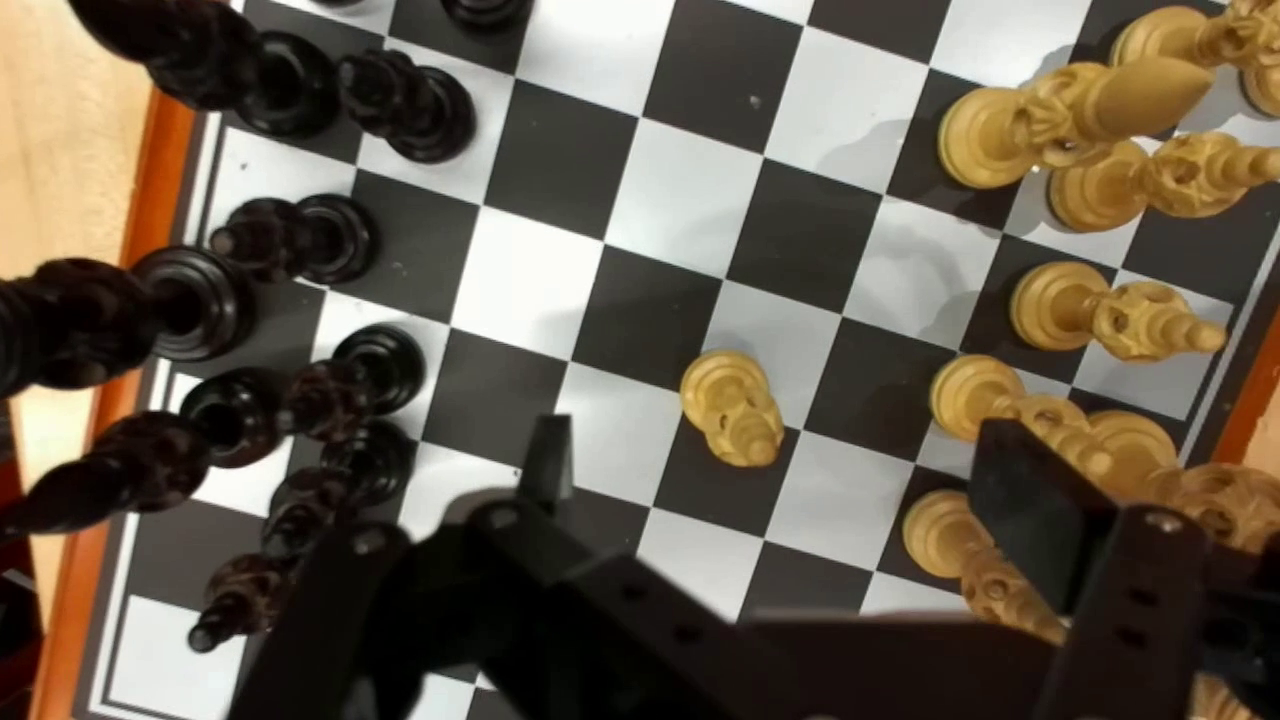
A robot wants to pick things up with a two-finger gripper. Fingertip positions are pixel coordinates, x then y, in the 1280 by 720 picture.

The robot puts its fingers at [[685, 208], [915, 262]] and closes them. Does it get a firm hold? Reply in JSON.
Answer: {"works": false, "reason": "misses"}

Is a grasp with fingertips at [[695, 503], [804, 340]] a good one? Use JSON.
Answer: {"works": true}

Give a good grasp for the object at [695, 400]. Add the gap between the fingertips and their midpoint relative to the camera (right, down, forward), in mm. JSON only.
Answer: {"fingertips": [[687, 354], [786, 478]], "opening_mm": 45, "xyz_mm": [26, 16, 201]}

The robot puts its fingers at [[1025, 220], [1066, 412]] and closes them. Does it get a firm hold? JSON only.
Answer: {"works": false, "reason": "misses"}

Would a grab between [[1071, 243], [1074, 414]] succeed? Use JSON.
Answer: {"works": false, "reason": "slips"}

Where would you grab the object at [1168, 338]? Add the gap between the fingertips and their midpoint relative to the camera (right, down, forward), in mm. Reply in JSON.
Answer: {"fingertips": [[1096, 379], [1144, 257]], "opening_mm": 34, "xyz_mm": [128, -11, 196]}

